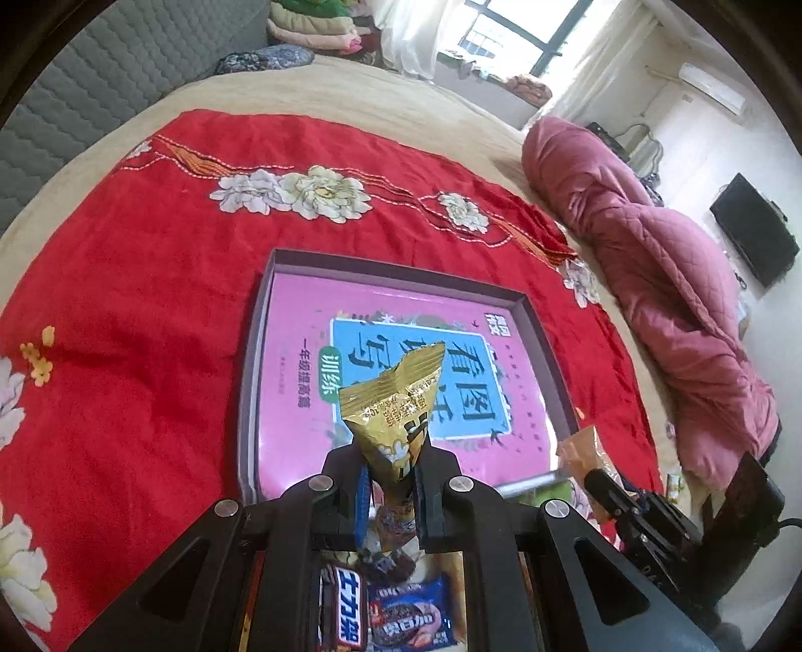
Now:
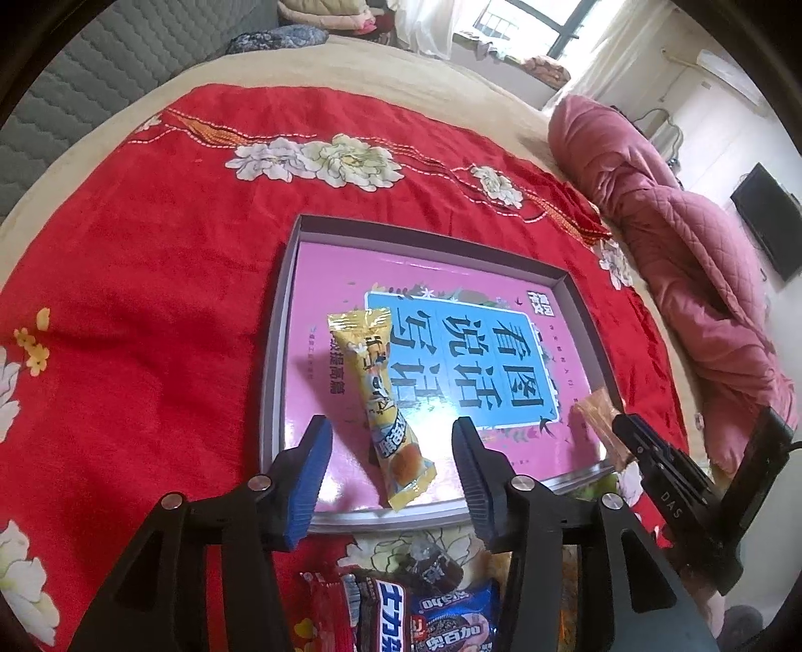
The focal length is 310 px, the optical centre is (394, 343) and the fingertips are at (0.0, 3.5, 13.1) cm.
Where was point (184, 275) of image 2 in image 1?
[173, 301]
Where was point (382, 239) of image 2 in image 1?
[348, 270]
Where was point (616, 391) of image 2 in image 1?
[570, 406]
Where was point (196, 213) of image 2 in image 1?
[183, 243]
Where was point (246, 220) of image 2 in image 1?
[228, 251]
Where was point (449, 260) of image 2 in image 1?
[409, 287]
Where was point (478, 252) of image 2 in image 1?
[438, 279]
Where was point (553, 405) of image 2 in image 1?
[505, 418]
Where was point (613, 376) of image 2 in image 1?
[567, 392]
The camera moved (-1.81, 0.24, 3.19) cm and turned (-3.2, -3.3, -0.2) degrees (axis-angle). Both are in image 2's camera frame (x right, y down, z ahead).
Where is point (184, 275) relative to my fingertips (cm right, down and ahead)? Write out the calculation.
Match in image 1: (173, 301)
Lens distortion: too large to triangulate
Depth by eye ≈ 18.3 cm
Right of the camera ≈ -15.3 cm
Down from the camera ≈ -4.9 cm
Offset = (right, down, depth) - fingertips = (-15.3, -4.9, 18.3) - (0.0, 3.5, 13.1) = (-15.3, -8.4, 5.2) cm
Would closing now pinch that exact spot? no
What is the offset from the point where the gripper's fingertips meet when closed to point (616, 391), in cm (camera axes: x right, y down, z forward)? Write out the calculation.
Match in image 1: (570, 406)
Lens distortion: too large to triangulate
Depth by eye ≈ 24.4 cm
Right of the camera ≈ 21.7 cm
Down from the camera ≈ 4.7 cm
Offset = (right, down, depth) - fingertips = (21.7, 4.7, 24.4) - (0.0, 3.5, 13.1) = (21.7, 1.2, 11.3) cm
Would closing now pinch that exact spot? no
